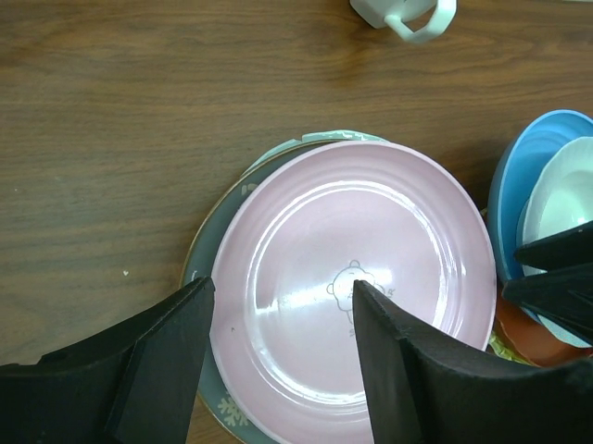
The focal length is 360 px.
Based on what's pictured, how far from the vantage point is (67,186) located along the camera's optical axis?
252 mm

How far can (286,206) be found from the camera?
0.23 m

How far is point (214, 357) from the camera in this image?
0.20 m

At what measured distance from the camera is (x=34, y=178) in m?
0.24

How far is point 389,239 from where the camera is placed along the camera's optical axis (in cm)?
25.7

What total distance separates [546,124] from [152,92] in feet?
1.08

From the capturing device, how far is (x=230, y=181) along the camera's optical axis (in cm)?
29.0

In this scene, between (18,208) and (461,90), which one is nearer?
(18,208)

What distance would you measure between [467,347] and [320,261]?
16.4cm

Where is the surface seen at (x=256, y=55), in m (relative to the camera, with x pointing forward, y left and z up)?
(0.298, 0.038, 0.140)

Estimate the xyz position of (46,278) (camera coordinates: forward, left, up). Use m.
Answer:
(0.247, 0.177, -0.037)

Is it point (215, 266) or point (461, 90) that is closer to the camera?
point (215, 266)

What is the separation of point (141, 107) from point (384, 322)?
0.25 metres

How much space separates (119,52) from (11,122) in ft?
0.29

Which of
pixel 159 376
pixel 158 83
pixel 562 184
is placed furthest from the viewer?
pixel 562 184

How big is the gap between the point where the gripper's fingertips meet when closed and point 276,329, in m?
0.09

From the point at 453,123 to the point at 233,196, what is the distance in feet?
0.86

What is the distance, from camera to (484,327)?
0.26 m

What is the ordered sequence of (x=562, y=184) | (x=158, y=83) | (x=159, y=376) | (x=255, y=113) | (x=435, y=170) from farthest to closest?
(x=562, y=184) > (x=255, y=113) > (x=158, y=83) > (x=435, y=170) > (x=159, y=376)

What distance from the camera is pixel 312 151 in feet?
0.70

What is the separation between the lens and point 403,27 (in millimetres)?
285

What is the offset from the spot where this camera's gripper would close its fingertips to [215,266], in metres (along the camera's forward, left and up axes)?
(0.050, 0.040, 0.001)

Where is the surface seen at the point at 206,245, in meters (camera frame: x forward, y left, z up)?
(0.203, 0.054, -0.012)

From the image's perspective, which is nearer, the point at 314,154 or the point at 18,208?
the point at 314,154

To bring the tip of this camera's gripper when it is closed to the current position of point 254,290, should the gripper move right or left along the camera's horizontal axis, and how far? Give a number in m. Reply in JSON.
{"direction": "left", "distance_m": 0.021}

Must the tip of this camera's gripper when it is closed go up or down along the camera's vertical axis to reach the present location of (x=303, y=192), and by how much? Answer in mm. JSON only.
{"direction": "up", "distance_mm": 45}

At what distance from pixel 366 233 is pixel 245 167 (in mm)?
113
